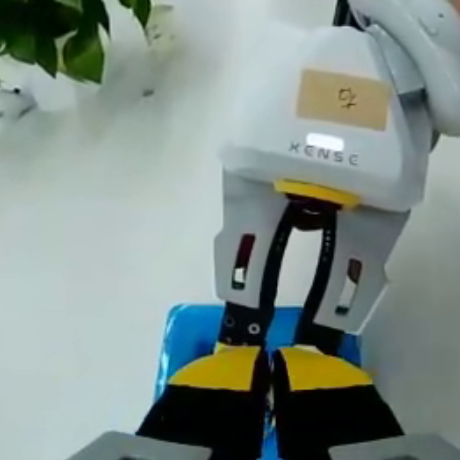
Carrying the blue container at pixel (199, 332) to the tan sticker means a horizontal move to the right in the frame.
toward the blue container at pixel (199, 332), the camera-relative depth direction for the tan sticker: farther
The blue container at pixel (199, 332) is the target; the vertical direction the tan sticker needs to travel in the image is down.
